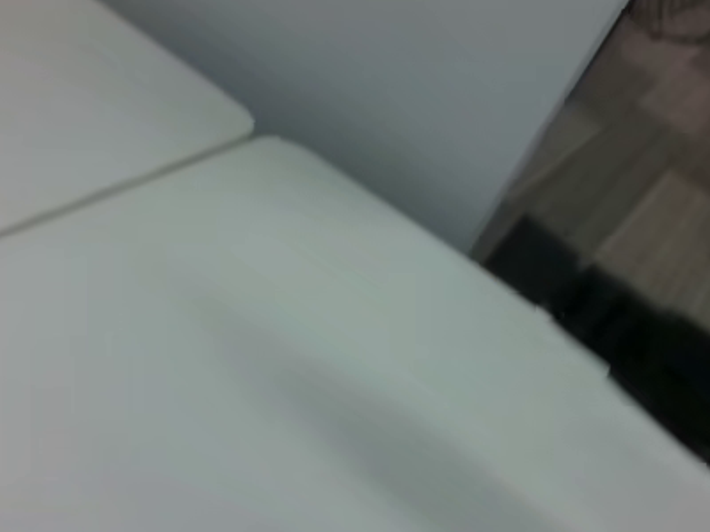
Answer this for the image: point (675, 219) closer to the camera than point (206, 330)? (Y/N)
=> N
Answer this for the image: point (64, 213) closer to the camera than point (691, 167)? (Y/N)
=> Y
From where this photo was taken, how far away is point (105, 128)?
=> 61.1 cm
